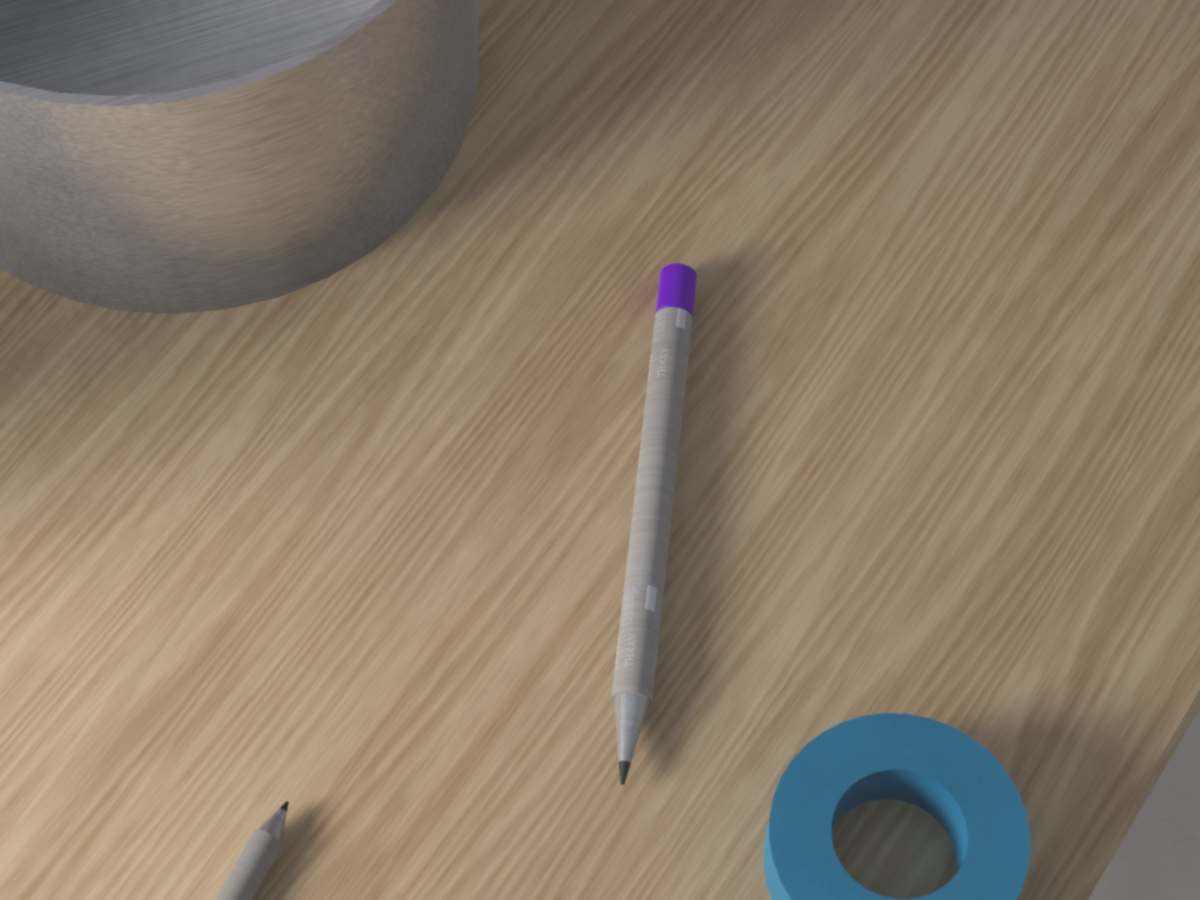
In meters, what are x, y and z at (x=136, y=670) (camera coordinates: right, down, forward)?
(-0.116, 0.055, 0.615)

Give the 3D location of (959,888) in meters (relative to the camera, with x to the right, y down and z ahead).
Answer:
(0.083, 0.101, 0.569)

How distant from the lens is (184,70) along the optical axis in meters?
0.703

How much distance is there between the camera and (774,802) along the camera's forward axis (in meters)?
0.579

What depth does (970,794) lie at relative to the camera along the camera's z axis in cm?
58.1

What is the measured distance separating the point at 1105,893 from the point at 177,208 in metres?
0.888

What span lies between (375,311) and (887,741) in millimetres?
186

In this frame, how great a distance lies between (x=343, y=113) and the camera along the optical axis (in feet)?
2.025

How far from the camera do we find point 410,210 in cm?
68.0

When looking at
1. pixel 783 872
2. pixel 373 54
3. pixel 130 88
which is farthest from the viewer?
pixel 130 88

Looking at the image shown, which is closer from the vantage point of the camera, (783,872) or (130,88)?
(783,872)

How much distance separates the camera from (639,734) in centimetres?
60.2

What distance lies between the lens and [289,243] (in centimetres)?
65.1

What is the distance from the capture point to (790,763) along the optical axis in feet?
1.916

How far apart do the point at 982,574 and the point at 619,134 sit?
16.7 cm

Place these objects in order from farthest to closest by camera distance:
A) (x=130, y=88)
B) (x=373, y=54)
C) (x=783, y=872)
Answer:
(x=130, y=88), (x=373, y=54), (x=783, y=872)

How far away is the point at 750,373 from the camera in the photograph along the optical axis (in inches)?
25.97

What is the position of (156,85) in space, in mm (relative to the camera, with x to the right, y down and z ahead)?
(-126, -104, 700)

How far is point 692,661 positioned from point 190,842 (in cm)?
13.1

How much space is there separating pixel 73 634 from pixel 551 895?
13.9 centimetres

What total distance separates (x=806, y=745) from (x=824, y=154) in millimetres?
189

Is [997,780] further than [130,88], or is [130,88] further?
[130,88]

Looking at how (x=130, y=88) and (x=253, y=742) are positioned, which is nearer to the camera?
(x=253, y=742)
